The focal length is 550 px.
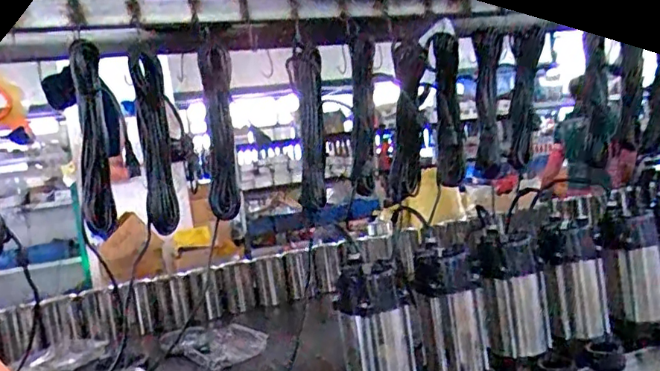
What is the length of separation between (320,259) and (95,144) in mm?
777

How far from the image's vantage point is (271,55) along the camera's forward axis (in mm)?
1399

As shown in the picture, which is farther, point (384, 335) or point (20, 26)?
point (20, 26)

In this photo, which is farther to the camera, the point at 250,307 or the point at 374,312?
the point at 250,307

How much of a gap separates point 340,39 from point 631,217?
2.159 feet

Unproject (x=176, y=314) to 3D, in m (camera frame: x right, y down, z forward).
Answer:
(-0.417, 0.348, 1.489)

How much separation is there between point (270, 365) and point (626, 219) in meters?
0.74

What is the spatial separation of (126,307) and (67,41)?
72.6 centimetres

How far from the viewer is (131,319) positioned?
141.7cm

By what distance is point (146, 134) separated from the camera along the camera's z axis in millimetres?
1038

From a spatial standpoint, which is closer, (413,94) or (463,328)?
(463,328)

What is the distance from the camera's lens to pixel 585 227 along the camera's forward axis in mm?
1005

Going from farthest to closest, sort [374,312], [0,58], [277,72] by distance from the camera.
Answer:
[277,72] > [0,58] > [374,312]

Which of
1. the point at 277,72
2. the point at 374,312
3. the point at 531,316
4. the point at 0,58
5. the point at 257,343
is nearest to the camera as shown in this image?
the point at 374,312

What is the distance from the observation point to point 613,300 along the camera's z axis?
1.04 metres

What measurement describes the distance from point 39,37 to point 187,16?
0.875 ft

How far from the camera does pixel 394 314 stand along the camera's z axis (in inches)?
31.49

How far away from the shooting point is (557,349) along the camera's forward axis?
3.040 feet

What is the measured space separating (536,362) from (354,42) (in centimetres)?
67.1

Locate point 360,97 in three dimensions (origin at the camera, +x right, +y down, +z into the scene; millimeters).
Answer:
(64, -182, 1142)

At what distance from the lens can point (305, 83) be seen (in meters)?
1.11

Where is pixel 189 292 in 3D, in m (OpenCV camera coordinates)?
(-0.387, 0.294, 1.513)

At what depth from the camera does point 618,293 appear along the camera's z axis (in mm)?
1039
